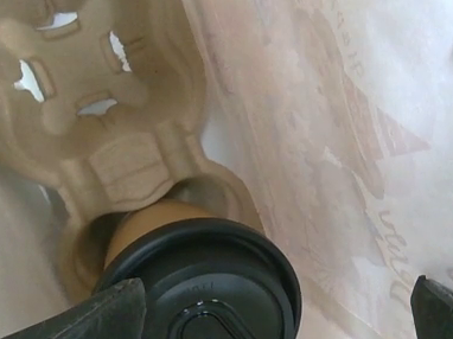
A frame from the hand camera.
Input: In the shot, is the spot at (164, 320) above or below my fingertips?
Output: Below
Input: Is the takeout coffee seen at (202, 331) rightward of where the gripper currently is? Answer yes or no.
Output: No
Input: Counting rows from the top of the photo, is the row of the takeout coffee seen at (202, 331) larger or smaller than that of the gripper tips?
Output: Larger
